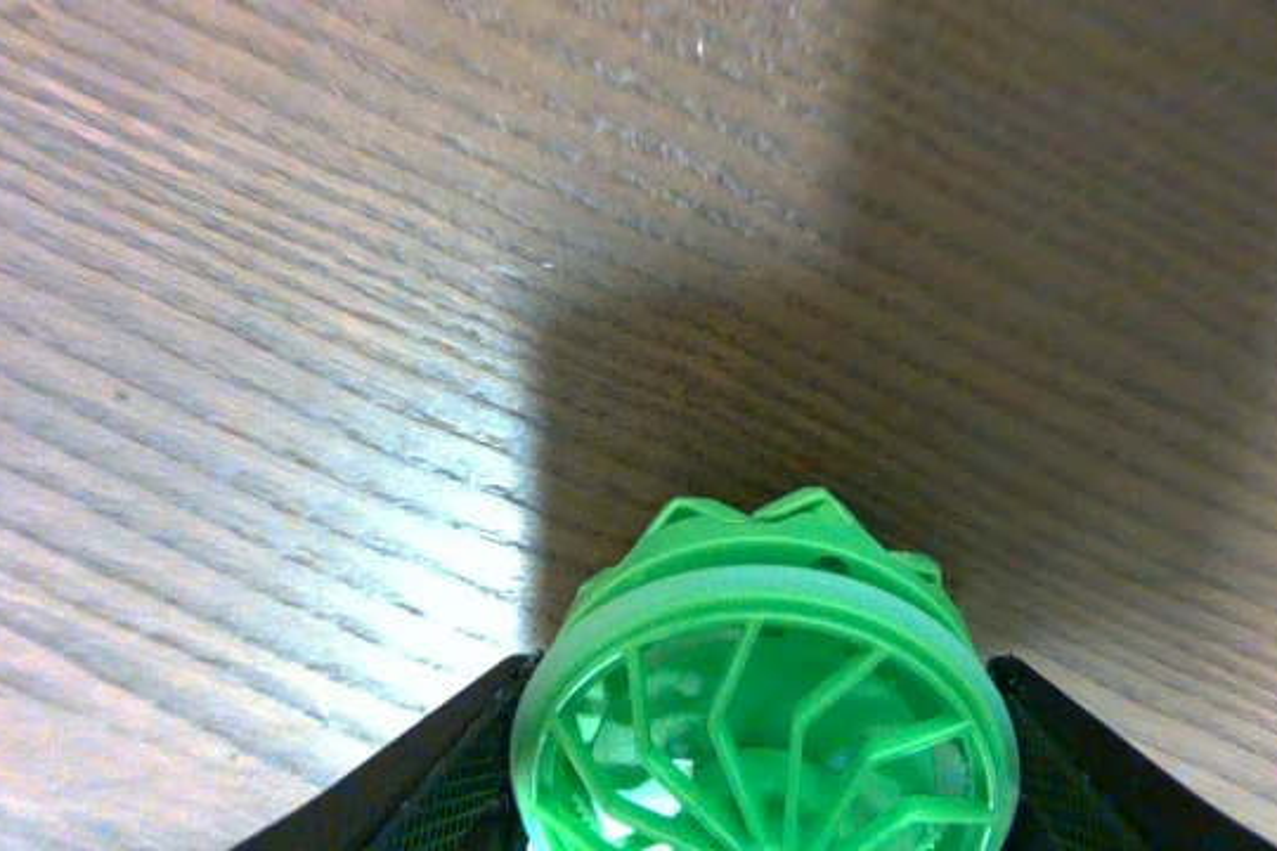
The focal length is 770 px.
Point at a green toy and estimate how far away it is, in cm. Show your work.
Pixel: (762, 710)
Edges: (537, 670), (982, 670)
Apparent size = 982 - 537 = 445 px
Actual size: about 4.4 cm
Distance = focal length * actual size / apparent size = 770 * 4.4 / 445 = 7.6 cm
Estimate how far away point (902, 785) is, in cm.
7.6
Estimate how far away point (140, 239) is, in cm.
9.4
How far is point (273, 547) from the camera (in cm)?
10.3
